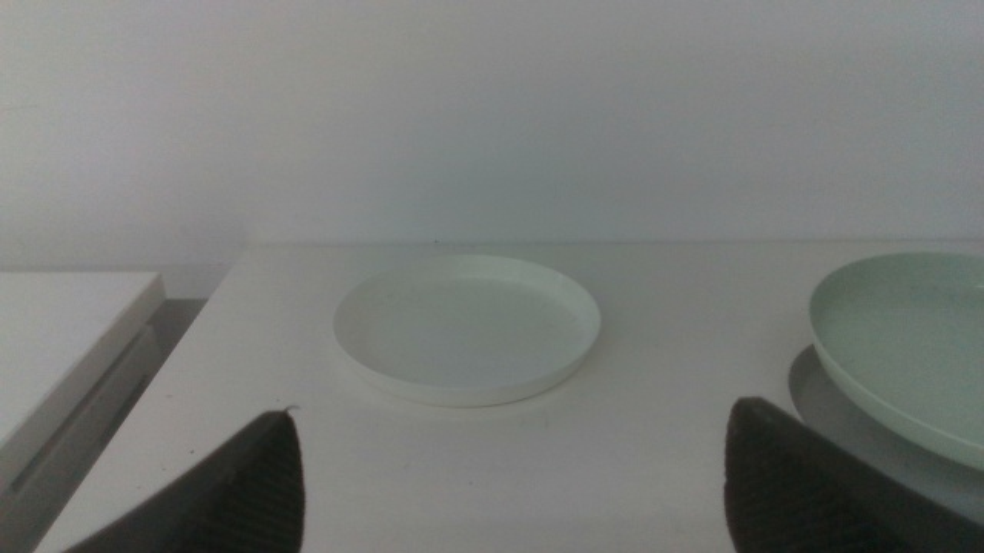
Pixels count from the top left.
(1) Measured only along the gripper's pointing direction, how far away from the fingertips is the white bowl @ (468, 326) in inches?
Solution: ~14.0 inches.
(2) How far laterally do the gripper fingers have to travel to be aligned with the white bowl in inches?
Solution: 0.8 inches left.
